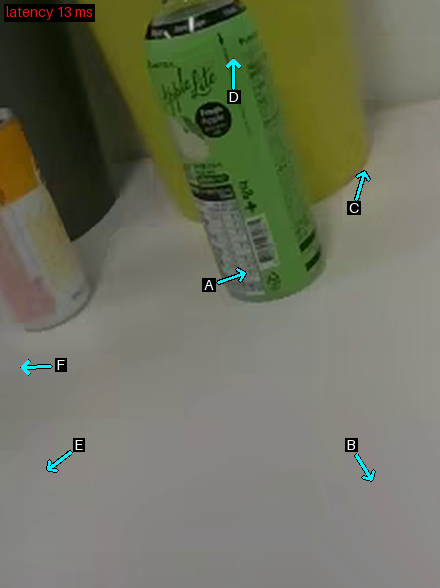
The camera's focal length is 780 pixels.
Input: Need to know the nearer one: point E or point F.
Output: point E
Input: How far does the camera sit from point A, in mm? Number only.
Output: 453
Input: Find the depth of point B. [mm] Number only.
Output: 327
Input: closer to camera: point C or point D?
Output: point D
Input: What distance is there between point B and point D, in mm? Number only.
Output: 208
